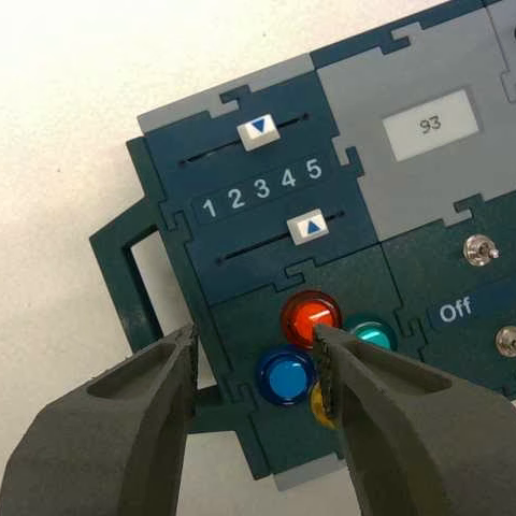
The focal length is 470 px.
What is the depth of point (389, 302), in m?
0.25
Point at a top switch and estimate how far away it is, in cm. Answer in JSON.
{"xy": [478, 251], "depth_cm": 24.8}
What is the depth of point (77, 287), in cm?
33.2
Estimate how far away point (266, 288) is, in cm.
24.8
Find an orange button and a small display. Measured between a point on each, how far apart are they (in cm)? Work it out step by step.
Orange button: pixel (304, 314), depth ≈ 23.9 cm
Small display: pixel (430, 126), depth ≈ 24.7 cm
Gap in the image plane ≈ 12.1 cm
Depth gap = 24.7 − 23.9 = 0.8 cm
Distance = √(gap in the image plane² + depth gap²) = √(12.1² + 0.8²) = 12.1 cm
